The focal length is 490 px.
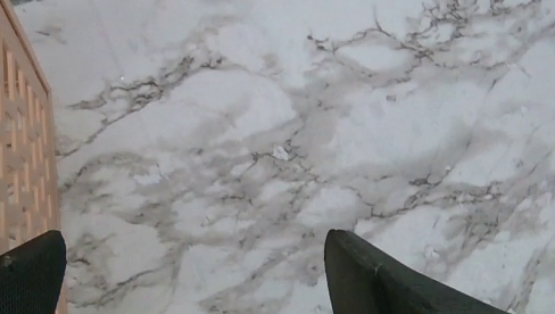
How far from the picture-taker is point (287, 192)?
0.319 metres

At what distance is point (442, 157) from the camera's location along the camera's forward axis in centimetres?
35.8

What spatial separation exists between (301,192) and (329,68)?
0.088 meters

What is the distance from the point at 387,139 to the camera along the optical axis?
13.69 inches

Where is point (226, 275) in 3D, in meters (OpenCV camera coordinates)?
(-0.031, 0.073, 0.298)

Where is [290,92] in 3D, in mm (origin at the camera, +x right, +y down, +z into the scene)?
(8, -42, 333)

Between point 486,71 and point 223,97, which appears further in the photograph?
point 486,71

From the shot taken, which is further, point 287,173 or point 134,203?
point 287,173

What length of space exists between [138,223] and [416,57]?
226 millimetres

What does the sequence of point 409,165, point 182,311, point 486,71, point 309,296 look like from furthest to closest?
point 486,71 > point 409,165 > point 309,296 > point 182,311

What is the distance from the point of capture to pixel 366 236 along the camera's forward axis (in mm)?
330

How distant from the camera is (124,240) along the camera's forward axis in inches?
11.15

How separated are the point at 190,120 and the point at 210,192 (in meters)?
0.048

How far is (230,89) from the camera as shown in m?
0.320

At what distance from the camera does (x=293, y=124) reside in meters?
0.329

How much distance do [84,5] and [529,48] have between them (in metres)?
0.324

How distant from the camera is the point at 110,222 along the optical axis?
283 mm

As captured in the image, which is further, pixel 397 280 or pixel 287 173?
pixel 287 173

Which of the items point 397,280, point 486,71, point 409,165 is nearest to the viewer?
point 397,280

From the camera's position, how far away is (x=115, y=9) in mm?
307

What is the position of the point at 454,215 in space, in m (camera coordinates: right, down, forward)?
(0.120, 0.041, 0.352)

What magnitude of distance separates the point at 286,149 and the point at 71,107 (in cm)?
13.7

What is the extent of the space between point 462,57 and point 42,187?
0.301 m
